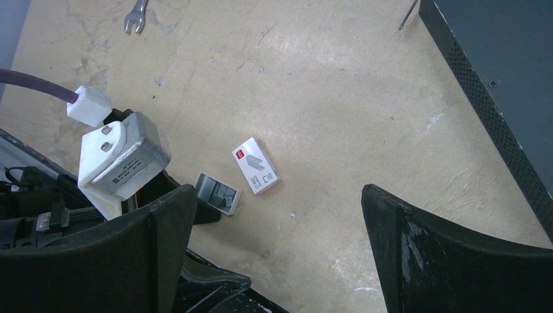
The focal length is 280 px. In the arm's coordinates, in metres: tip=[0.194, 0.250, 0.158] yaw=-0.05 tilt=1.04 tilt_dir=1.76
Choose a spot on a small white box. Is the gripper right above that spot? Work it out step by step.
Small white box: pixel (256, 165)
Going straight down, the gripper lands at: (335, 189)
Gap right in the picture ≈ -0.079 m
Gap up in the picture ≈ 0.025 m
Picture right, in the arm's axes = (cos(yaw), sin(yaw)) = (cos(-0.05), sin(-0.05)) = (0.999, -0.050)
Picture up, in the arm's axes = (-sin(yaw), cos(yaw)) = (0.050, 0.999)
Move = gap right × picture right + gap up × picture up = -0.079 × (0.999, -0.050) + 0.025 × (0.050, 0.999) = (-0.078, 0.029) m
New position = tip + move = (0.194, 0.250) + (-0.078, 0.029) = (0.116, 0.279) m
Distance to move = √((-0.078)² + 0.029²) = 0.083 m
Lined up (within 0.02 m)? 0.083 ≥ 0.02, so no
